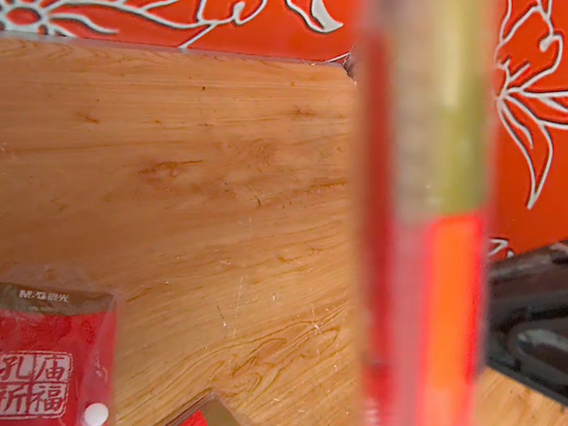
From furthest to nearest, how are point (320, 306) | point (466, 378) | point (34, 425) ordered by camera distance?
1. point (320, 306)
2. point (34, 425)
3. point (466, 378)

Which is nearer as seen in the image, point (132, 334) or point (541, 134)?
point (132, 334)

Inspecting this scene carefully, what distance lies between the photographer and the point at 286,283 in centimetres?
44.9

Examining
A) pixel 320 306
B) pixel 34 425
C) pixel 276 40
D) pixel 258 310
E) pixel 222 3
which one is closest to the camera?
pixel 34 425

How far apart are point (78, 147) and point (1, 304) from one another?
0.463ft

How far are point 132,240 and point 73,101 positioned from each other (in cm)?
14.1

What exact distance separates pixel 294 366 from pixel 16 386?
0.571ft

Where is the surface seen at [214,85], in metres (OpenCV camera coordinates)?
(-0.070, -0.136, 0.579)

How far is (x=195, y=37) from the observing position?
617 millimetres

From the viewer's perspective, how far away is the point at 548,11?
57.7 cm

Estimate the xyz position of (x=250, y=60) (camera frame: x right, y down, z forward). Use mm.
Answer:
(-36, -185, 648)

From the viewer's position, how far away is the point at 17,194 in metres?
0.40

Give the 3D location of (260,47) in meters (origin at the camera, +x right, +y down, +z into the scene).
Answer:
(-0.025, -0.212, 0.682)

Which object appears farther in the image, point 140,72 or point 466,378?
point 140,72

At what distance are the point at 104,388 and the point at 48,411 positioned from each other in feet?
0.10

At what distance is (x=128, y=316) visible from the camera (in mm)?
373

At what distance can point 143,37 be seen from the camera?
0.58 meters

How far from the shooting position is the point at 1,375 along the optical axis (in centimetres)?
31.9

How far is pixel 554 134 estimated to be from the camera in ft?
1.96

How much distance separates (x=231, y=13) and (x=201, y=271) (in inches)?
13.06

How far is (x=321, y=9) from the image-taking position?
0.68 meters

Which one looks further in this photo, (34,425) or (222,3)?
(222,3)

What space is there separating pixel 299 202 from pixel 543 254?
1.398 feet
